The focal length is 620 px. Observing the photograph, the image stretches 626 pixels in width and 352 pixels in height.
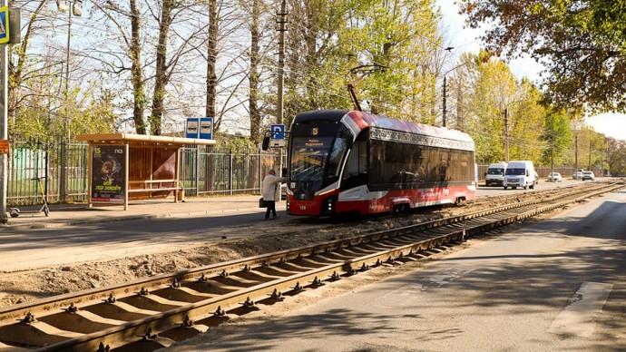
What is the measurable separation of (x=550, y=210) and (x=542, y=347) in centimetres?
2169

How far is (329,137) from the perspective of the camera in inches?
685

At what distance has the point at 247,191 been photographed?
33219 mm

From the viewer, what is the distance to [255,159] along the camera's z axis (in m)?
33.8

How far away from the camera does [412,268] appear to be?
11148 millimetres

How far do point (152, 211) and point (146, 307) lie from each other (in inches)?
536

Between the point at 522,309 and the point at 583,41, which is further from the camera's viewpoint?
the point at 583,41

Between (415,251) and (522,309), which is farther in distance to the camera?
(415,251)

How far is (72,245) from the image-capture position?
12.7 m

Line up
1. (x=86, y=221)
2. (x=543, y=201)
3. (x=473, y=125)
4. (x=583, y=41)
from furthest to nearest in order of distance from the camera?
(x=473, y=125) > (x=543, y=201) > (x=583, y=41) > (x=86, y=221)

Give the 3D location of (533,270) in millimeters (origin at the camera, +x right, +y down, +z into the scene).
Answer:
(3724, 1605, 10570)

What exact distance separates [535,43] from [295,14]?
19.8 m

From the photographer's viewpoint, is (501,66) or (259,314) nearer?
(259,314)

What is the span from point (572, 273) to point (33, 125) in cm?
1931

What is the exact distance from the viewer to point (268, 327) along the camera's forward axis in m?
6.63

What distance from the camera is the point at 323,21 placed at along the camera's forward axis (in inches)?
1581

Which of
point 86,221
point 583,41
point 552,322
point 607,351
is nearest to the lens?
point 607,351

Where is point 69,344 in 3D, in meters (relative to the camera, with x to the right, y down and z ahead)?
(-2.08, 1.43, 5.32)

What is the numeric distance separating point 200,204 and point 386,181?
29.5 feet

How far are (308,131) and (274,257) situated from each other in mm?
7466

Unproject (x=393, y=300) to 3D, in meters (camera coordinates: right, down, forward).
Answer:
(1.05, 1.63, 8.16)

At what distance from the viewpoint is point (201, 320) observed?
6988 millimetres

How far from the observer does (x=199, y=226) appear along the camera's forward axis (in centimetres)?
1730
